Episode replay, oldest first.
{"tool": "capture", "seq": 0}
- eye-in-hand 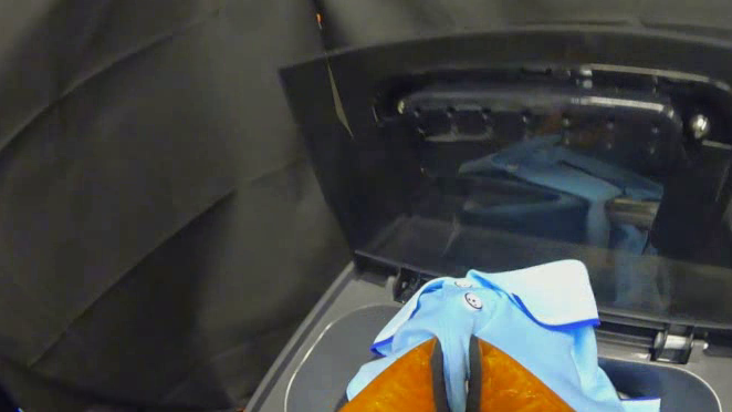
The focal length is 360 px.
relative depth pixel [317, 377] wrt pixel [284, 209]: -46.8 cm
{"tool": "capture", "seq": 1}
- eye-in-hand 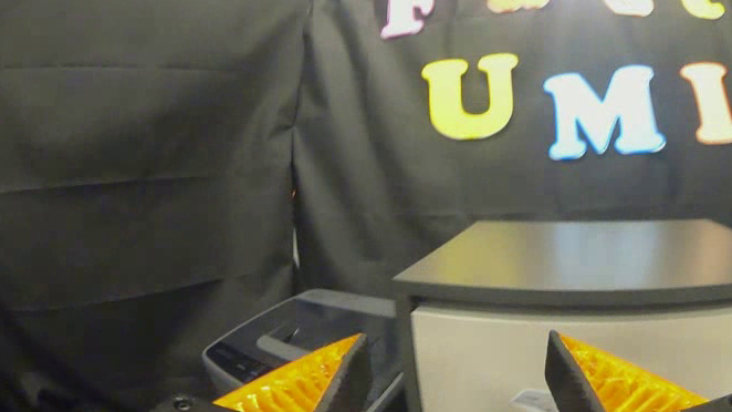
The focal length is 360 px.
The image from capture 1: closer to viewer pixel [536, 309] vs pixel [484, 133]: pixel [536, 309]
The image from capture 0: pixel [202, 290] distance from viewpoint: 71.6 cm
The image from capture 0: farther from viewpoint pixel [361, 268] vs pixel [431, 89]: pixel [361, 268]
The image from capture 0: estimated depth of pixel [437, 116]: 21.1 cm
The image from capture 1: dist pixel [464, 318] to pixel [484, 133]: 95.0 cm
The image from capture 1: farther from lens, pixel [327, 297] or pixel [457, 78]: pixel [457, 78]
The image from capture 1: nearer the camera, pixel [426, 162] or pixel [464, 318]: pixel [464, 318]
